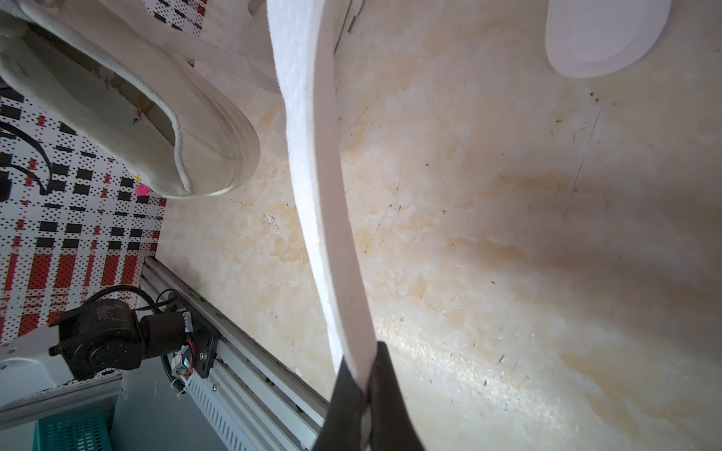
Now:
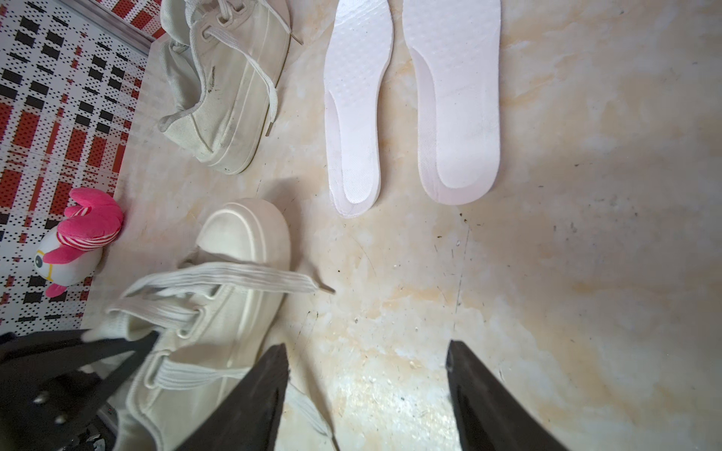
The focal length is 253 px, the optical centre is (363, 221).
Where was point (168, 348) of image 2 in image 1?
moved
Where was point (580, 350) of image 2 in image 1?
out of view
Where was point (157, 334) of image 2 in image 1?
moved
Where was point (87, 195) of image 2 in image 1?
hidden
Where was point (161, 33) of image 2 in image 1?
out of view
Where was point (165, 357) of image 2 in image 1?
moved
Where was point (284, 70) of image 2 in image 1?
out of view
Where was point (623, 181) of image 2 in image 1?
out of view
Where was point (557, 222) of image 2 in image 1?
out of view
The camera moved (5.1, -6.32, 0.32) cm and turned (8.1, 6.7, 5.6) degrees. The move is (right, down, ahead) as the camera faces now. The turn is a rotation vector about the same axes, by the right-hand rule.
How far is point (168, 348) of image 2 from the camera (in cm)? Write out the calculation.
Same point in image 1: it moved, so can't triangulate
Estimated depth ≈ 19.2 cm
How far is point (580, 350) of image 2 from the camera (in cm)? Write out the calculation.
Same point in image 1: out of view, so can't triangulate
Estimated depth ≈ 14.8 cm
